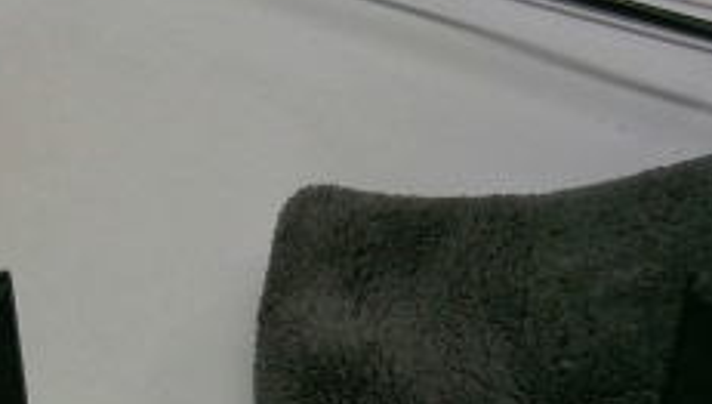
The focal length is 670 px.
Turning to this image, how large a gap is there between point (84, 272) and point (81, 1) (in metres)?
0.140

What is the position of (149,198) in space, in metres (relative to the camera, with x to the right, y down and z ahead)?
(-0.061, -0.001, 0.193)

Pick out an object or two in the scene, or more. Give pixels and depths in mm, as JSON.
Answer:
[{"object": "dark fleece cloth", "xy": [587, 402], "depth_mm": 126}]

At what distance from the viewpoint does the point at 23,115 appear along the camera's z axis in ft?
0.742

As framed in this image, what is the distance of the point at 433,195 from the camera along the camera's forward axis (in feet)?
0.591

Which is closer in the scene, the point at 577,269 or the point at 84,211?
the point at 577,269

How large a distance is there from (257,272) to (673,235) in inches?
3.71

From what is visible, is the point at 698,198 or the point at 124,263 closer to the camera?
the point at 698,198

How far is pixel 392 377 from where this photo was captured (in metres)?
0.134

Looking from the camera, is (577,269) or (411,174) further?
(411,174)

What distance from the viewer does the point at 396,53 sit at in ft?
0.718

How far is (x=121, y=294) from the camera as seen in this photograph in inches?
6.79

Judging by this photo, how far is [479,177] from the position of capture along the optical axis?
0.182m

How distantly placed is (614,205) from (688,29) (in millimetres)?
82

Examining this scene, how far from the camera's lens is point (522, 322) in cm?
14.2

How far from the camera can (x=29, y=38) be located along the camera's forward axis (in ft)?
0.840

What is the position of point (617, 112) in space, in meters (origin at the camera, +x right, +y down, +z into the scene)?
(0.070, -0.024, 0.191)

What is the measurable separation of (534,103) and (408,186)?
0.148 feet
